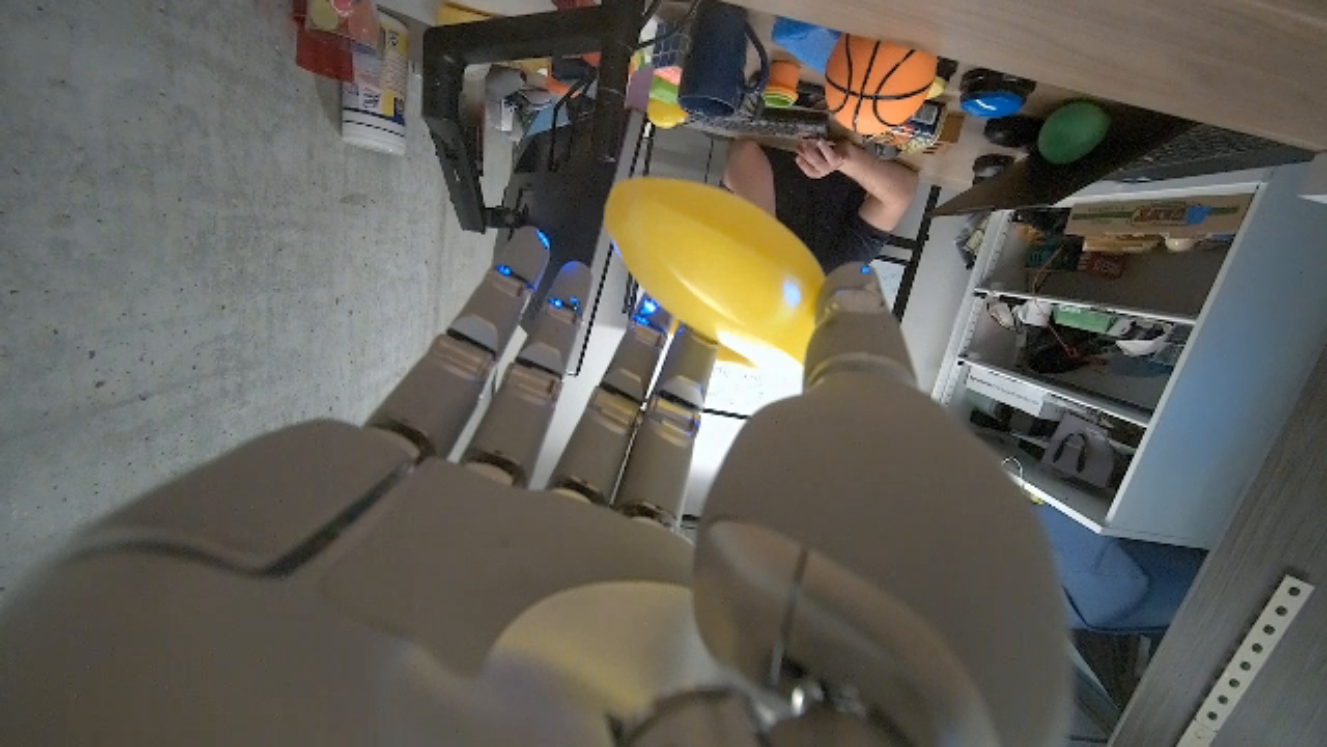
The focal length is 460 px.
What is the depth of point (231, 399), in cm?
71.4
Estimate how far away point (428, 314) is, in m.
1.404
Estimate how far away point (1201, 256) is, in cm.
144.6
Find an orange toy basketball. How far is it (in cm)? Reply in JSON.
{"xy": [878, 71], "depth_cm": 48.1}
